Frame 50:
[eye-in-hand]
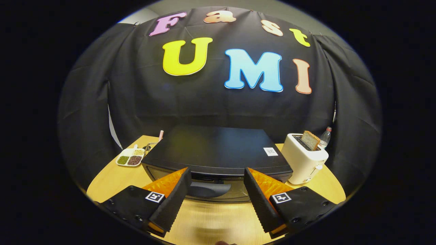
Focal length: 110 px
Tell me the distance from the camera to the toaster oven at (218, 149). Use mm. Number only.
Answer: 263
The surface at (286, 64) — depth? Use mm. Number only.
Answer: 531
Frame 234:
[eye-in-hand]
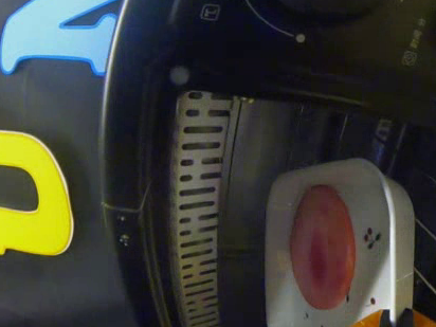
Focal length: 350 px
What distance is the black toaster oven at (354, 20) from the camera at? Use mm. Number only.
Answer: 85
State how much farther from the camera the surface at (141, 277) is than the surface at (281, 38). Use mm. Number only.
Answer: 32
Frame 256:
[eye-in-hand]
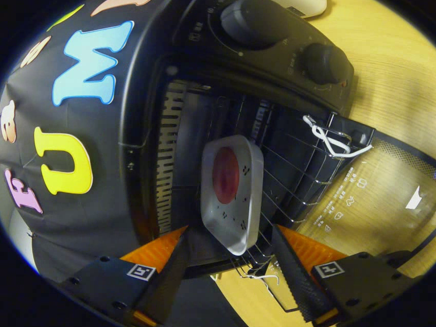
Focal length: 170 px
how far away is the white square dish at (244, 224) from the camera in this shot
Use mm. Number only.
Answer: 172
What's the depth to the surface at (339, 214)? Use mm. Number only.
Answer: 146
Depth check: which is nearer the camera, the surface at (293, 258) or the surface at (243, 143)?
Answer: surface at (293, 258)
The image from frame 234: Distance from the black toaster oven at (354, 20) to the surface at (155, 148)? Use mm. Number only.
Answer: 70
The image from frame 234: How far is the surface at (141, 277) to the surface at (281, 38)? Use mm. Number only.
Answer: 100
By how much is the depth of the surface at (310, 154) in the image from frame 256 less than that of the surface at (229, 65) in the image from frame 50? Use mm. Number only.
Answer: 413
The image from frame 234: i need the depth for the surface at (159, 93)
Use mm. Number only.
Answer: 98
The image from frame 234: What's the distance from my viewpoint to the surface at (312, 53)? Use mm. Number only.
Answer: 91
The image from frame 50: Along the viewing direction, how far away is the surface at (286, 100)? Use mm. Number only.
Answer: 627
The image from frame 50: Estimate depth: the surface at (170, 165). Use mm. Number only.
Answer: 198
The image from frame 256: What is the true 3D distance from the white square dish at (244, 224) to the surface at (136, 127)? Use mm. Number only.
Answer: 153
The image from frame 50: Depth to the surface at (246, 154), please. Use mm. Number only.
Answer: 245
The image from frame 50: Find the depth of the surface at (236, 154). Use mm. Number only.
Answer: 246
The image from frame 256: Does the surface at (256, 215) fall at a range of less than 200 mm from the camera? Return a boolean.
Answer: True
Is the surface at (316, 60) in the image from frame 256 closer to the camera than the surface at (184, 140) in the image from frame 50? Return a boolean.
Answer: True
